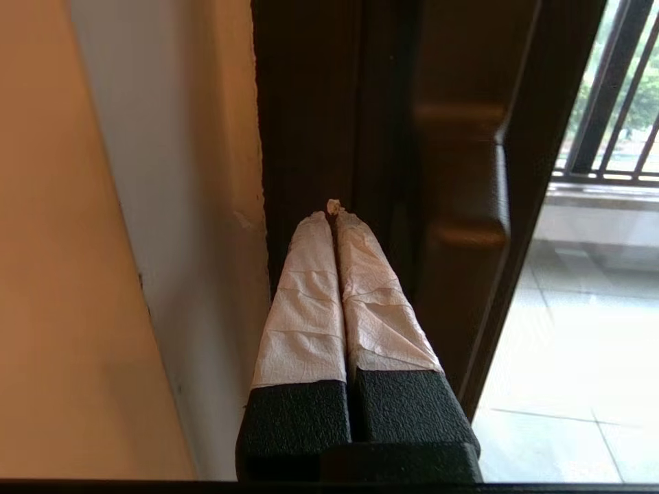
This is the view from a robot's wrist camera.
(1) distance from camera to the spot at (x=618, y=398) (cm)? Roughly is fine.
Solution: approximately 135 centimetres
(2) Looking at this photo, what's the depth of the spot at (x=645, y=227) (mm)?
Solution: approximately 1812 millimetres
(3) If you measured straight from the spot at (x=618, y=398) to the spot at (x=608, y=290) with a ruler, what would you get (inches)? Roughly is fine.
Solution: approximately 20 inches
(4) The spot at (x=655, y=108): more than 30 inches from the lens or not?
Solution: yes
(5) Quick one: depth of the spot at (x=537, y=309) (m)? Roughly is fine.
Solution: approximately 1.64 metres
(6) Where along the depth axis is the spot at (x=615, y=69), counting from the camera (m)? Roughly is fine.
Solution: approximately 1.68 metres
